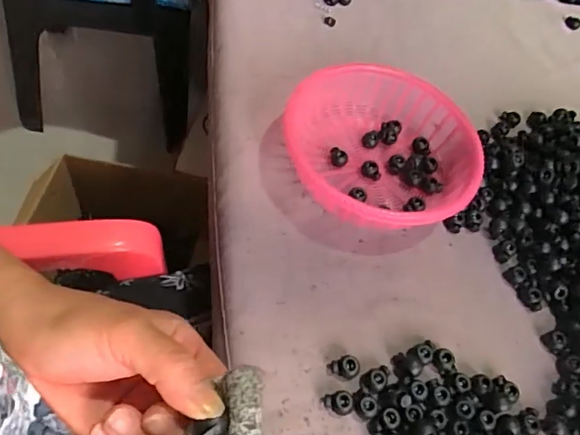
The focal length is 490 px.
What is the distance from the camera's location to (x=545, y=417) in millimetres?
355

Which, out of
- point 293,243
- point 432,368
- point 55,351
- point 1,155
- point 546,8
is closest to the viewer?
point 55,351

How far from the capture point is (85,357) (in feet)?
0.74

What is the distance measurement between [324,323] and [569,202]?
0.25 metres

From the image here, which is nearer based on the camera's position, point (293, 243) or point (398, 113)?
point (293, 243)

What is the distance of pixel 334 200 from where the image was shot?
0.38 metres

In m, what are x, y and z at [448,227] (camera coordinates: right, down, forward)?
(0.139, 0.009, 0.432)

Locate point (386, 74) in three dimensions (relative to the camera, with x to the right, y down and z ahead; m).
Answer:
(0.091, -0.135, 0.464)

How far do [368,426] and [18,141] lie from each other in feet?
3.40

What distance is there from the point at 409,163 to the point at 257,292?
193 millimetres

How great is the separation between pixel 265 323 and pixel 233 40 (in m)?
0.32

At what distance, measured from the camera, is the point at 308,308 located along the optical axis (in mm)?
373

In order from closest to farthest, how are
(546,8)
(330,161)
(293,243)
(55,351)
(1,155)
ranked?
1. (55,351)
2. (293,243)
3. (330,161)
4. (546,8)
5. (1,155)

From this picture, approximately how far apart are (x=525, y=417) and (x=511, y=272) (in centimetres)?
12.2

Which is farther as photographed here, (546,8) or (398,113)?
(546,8)

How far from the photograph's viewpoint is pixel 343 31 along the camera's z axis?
56.8cm

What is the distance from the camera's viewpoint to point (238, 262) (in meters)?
0.38

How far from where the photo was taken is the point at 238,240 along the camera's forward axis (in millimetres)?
391

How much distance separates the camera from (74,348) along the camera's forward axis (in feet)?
0.74

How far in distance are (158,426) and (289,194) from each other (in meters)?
0.24

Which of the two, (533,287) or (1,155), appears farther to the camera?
(1,155)

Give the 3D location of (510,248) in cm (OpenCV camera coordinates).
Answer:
(19.3, 2.7, 42.9)

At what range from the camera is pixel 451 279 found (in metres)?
0.41
